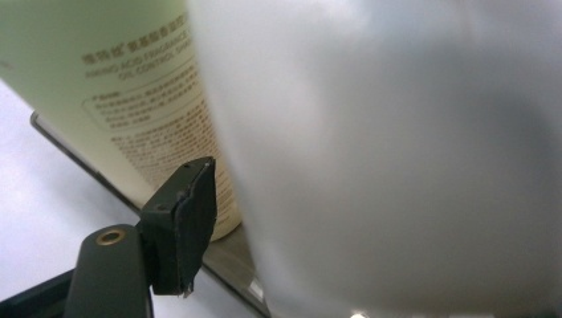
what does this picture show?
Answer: it's a close-up of a pale container and a light green bottle with printed text, with part of a black gripper in front.
Who's farther from the camera here, the spot at pixel (80, 171) or the spot at pixel (231, 206)?
Answer: the spot at pixel (80, 171)
Could you estimate how far the green bottle seen at (100, 80) is from the camera in centimeters?
Answer: 8.5 centimetres
depth from camera for the spot at pixel (121, 101)
Measure in centimeters.
Answer: 9.2 centimetres
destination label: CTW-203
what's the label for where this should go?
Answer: CTW-203
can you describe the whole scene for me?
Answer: a big, pale, blurry container fills the right side of the view, with a light green bottle with brown printed text behind it on the left. a black gripper part pokes in from the lower left. they seem to be on a dark-edged tray or shelf, with a plain pale surface beyond it.
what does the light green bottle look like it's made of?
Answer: it looks like it's made of plastic.
